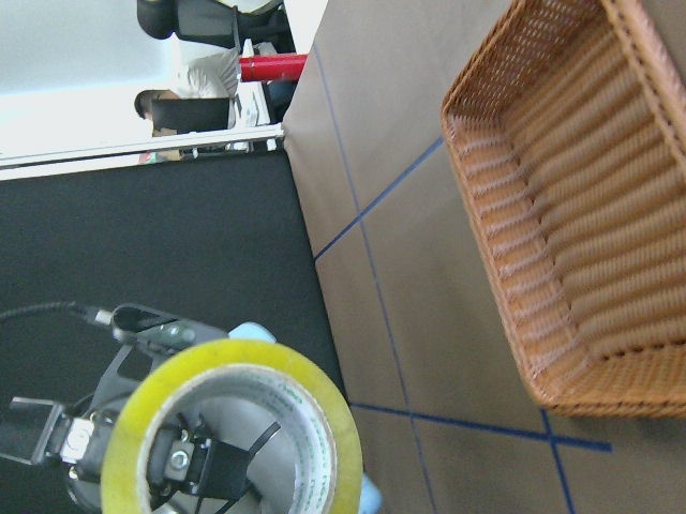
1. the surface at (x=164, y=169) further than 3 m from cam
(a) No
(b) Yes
a
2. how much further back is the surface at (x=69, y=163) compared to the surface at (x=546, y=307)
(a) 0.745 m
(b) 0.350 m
a
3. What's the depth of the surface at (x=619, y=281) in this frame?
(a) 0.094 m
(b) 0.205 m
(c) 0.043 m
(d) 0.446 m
d
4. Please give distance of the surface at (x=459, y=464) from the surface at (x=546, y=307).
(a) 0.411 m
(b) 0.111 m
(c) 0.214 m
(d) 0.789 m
a
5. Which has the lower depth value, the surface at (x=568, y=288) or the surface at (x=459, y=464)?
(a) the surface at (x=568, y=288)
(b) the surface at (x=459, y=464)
a
